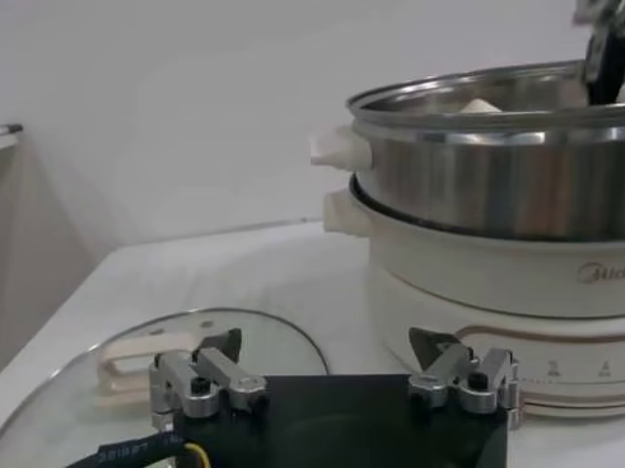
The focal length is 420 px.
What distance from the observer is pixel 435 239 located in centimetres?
28.0

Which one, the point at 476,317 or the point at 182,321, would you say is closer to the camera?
the point at 476,317

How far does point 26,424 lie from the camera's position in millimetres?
349

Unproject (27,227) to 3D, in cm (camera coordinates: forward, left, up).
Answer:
(67.6, 47.1, 1.2)

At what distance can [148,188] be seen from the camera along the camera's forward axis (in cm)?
66.6

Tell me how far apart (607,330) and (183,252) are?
546mm

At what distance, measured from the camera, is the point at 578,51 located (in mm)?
613

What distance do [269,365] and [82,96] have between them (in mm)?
496

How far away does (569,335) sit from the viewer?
0.265 m

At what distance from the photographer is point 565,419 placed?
29.8cm

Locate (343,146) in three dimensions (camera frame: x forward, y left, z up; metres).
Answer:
(0.313, -0.023, 0.065)

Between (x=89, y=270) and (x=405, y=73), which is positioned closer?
(x=405, y=73)

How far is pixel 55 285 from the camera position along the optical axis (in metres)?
0.718

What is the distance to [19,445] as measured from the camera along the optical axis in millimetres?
329

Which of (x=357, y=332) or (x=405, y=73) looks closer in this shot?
(x=357, y=332)

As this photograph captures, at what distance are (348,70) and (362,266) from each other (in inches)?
11.39

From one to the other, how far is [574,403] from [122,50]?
0.659m

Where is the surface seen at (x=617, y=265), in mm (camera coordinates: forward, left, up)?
(242, -176, -18)

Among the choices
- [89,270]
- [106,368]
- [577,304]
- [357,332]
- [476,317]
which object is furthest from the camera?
[89,270]

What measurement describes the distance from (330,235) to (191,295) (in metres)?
0.225

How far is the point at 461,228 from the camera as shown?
264mm

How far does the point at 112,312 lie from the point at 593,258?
494 millimetres

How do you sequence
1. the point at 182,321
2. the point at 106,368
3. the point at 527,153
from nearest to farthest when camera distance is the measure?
the point at 527,153 < the point at 106,368 < the point at 182,321
